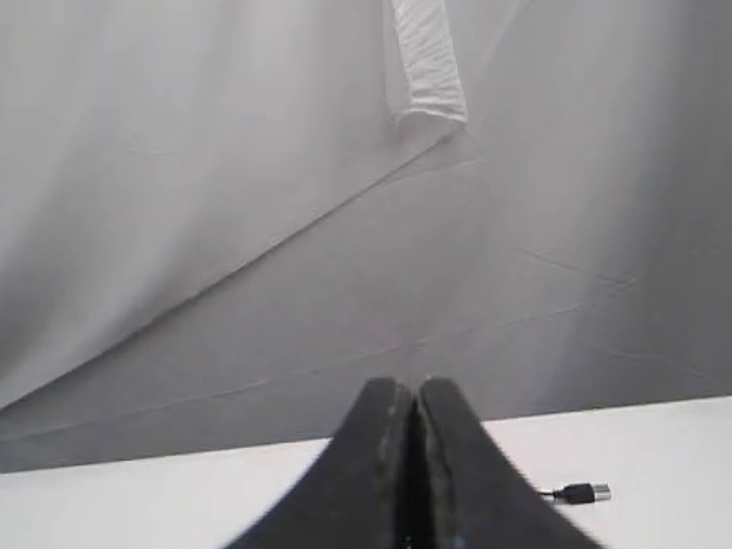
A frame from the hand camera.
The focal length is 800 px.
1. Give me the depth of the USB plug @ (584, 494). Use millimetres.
593 mm.
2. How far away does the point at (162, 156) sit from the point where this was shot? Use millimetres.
1132 mm.
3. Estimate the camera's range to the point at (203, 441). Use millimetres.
1265 mm.
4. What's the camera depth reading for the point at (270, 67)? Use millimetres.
1089 mm.
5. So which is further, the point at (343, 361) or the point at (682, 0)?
The point at (343, 361).
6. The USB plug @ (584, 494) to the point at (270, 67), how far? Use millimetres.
724 mm.
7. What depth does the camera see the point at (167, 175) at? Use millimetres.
1139 mm.
